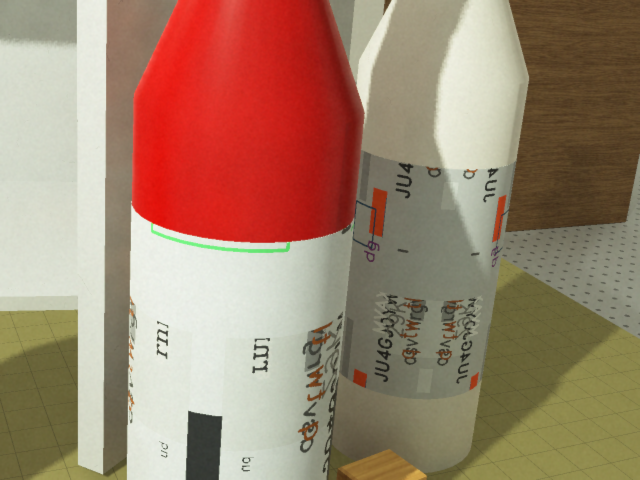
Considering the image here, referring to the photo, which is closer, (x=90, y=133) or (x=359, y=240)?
(x=90, y=133)

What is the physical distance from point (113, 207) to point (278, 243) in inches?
4.64

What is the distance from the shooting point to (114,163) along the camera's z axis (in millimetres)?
372

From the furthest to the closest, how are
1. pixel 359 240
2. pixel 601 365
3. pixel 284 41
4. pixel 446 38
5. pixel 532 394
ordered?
pixel 601 365, pixel 532 394, pixel 359 240, pixel 446 38, pixel 284 41

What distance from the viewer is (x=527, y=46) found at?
112.72 inches

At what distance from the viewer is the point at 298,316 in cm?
29.8

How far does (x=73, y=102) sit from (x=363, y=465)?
0.50 meters

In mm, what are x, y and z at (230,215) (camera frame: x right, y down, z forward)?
(-27, -7, 280)

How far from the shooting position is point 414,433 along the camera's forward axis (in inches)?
17.06

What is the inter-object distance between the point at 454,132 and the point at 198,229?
0.475 ft

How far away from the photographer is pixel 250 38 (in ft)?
0.90

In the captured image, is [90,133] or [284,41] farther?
[90,133]

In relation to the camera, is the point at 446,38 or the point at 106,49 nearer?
the point at 106,49

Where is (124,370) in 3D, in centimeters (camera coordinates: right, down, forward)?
(-8.7, 5.8, 41.1)

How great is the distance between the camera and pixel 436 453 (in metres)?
0.44

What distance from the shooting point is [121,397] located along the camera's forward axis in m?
0.41

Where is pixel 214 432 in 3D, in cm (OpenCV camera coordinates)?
(-3.5, 6.3, 30.4)

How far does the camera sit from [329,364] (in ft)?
1.04

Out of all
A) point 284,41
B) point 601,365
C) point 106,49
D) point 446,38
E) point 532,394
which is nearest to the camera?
point 284,41

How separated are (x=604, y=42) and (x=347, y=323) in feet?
9.16

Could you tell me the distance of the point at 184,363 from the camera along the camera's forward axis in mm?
299

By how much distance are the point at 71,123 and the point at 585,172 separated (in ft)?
8.53

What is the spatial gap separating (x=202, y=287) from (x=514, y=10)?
2.68m
